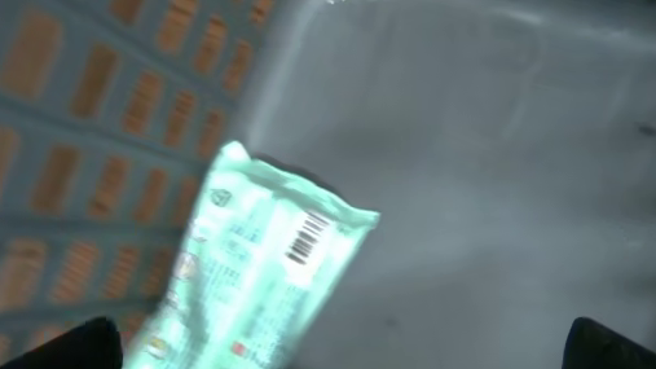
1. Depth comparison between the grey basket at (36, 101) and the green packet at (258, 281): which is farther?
the green packet
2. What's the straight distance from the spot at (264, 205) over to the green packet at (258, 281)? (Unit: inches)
1.4 in
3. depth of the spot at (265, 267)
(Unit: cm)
20.1 cm
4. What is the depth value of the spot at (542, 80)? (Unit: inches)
7.9 in
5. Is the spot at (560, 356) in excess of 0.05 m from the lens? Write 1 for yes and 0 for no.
1
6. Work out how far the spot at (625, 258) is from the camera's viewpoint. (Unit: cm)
18.1 cm
